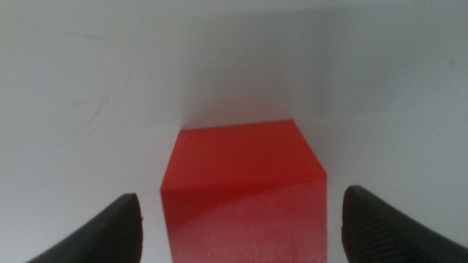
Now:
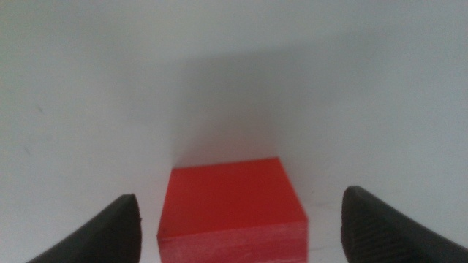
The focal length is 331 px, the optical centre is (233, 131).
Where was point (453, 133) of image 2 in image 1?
out of view
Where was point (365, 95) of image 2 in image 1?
out of view
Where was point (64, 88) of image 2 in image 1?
out of view
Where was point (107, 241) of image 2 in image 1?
on the gripper
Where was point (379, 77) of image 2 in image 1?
out of view
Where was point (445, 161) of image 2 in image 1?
out of view
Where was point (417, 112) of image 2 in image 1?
out of view
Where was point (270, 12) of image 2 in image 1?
out of view
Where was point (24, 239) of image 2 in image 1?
out of view
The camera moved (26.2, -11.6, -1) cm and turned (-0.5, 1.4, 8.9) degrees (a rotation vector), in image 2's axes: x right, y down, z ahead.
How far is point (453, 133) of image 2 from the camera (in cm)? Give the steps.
Same point in image 1: out of view, so can't triangulate
Estimated depth ≈ 16.1 cm
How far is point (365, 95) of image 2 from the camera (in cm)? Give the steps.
Same point in image 1: out of view, so can't triangulate
Estimated depth ≈ 15.1 cm
